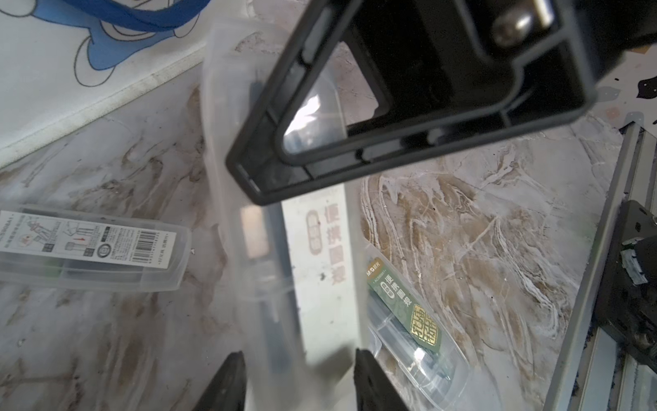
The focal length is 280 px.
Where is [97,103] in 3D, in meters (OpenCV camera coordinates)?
(-0.195, -0.081, 0.217)

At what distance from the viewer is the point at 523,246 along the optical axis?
1.006ft

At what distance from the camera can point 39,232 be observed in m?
0.158

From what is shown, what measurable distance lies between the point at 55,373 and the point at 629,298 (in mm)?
484

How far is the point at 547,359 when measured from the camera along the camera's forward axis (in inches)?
10.01

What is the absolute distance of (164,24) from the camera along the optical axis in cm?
19.0

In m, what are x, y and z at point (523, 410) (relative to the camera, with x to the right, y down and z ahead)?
(0.148, 0.147, 0.227)

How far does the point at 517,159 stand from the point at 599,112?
0.247 m

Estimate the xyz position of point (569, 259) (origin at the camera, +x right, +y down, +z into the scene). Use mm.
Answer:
(253, 54, 320)

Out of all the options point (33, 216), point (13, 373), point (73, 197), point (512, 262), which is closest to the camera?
point (13, 373)

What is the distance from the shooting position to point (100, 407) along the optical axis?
5.63 inches

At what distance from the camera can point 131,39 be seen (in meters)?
0.211

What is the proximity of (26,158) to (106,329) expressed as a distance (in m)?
0.138

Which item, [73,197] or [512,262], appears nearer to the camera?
[73,197]

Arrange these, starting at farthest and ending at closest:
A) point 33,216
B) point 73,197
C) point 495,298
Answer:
point 495,298
point 73,197
point 33,216

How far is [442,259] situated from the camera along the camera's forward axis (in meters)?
0.265

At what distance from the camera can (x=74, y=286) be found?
0.163 m

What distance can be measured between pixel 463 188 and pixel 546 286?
0.115 metres

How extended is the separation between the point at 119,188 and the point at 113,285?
7.0 cm

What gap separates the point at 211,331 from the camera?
17.8 centimetres

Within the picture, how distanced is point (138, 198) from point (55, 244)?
2.17 inches

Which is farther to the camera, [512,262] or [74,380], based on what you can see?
[512,262]

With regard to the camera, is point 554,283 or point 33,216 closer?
point 33,216
